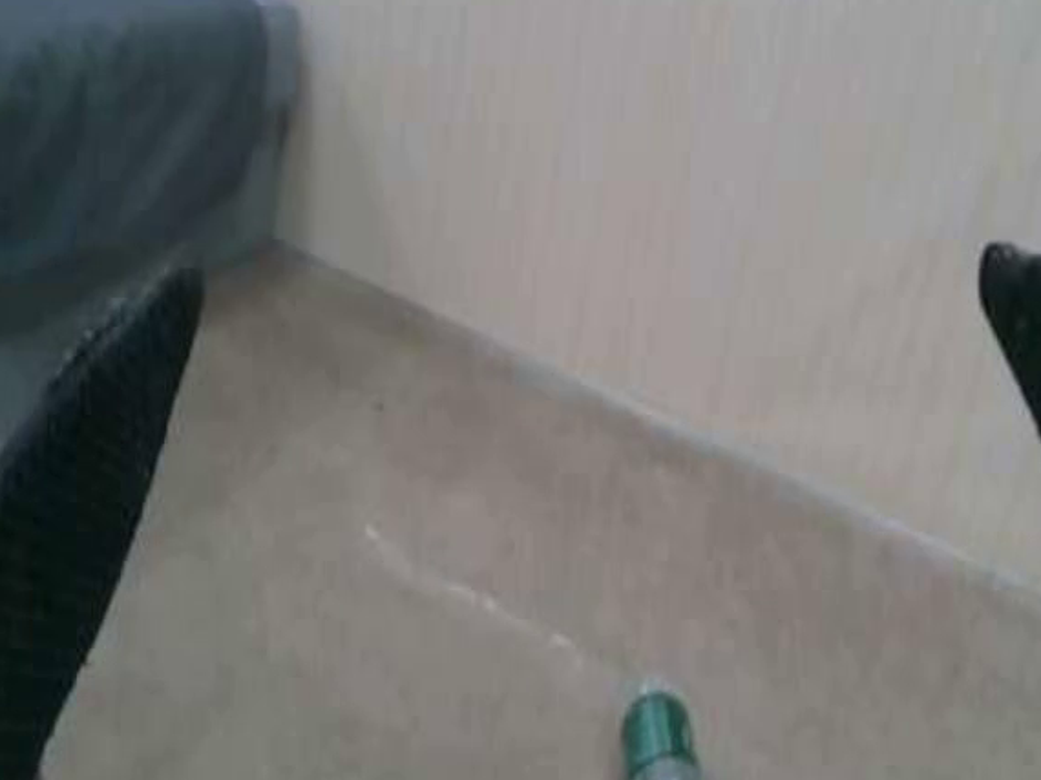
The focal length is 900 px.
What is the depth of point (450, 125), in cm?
122.2
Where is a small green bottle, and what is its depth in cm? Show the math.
Position in the image: (656, 757)
Edge pixels: (623, 768), (697, 762)
Apparent span = √((697 − 623)² + (768 − 762)²) = 74 px
Physical span ≈ 5.3 cm
Distance = focal length × physical span / apparent span = 900 × 5.3 / 74 = 64.5 cm
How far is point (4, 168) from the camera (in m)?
0.79
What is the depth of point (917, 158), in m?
1.00
